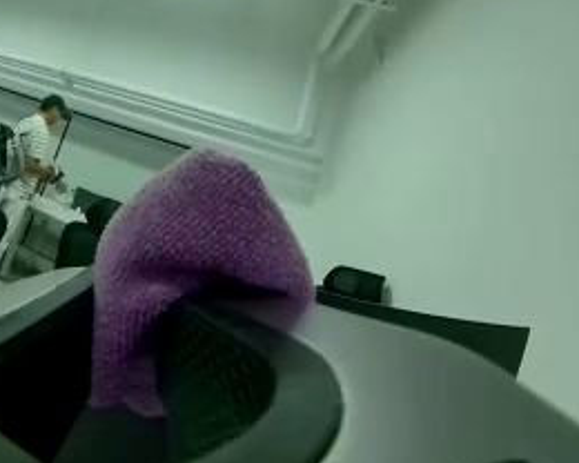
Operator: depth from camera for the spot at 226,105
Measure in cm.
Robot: 327.2 centimeters
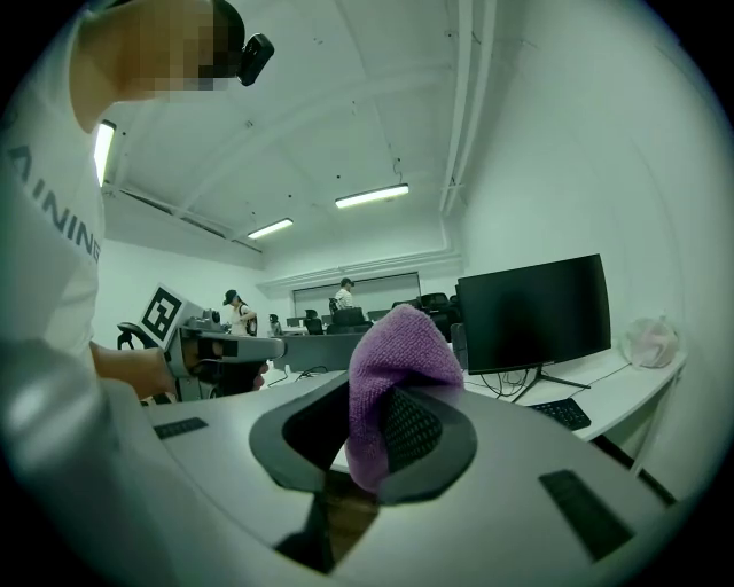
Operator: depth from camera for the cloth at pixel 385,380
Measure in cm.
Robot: 7.0 centimeters
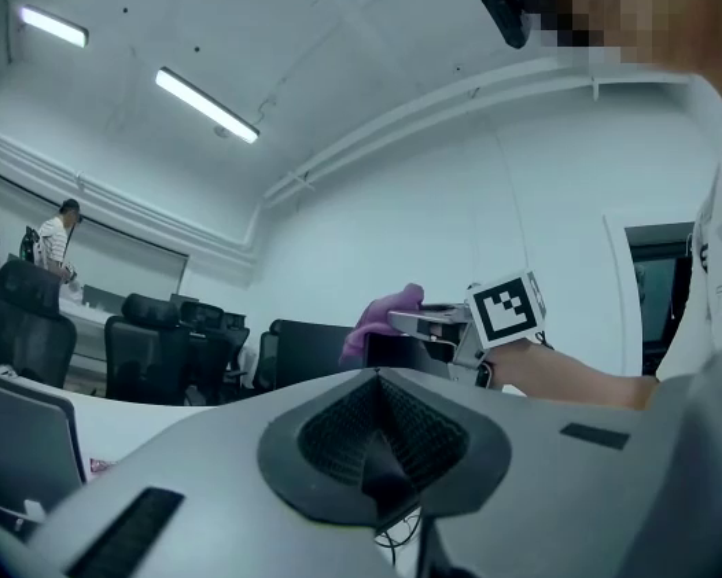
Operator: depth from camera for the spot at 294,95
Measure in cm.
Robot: 171.0 centimeters
